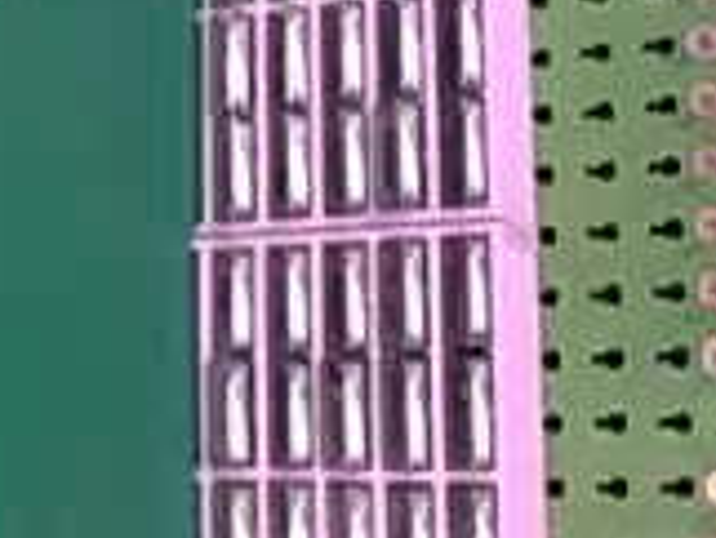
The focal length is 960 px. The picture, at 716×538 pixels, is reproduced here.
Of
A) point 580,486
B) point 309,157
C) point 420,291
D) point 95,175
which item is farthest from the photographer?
point 580,486

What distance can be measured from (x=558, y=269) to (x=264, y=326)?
9.70 inches

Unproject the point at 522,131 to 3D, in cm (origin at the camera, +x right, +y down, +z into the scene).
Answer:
(12.9, -10.7, 73.7)

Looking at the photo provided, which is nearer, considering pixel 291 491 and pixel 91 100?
pixel 91 100

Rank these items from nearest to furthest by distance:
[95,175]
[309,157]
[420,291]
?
[95,175]
[420,291]
[309,157]

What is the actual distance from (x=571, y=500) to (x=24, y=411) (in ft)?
1.381

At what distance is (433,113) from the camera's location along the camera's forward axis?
2.123 feet

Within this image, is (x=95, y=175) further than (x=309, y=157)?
No

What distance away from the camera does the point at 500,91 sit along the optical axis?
0.668 m

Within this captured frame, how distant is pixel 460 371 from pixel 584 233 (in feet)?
0.645

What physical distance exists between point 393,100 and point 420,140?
0.117 ft

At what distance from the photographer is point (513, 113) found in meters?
0.706

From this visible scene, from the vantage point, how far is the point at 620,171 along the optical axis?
755 mm

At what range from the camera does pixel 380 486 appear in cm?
63.6

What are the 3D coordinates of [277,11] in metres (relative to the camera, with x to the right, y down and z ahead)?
(-0.055, -0.186, 0.699)

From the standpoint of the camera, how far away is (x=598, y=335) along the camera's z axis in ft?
2.458

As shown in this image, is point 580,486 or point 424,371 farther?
point 580,486

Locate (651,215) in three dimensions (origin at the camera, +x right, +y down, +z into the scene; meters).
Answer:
(0.234, -0.042, 0.744)

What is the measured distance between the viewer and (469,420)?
63.2cm

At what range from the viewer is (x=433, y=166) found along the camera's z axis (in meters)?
0.644

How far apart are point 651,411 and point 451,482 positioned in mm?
199

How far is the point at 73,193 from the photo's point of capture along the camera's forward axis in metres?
0.581

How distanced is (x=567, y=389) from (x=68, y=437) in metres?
0.381
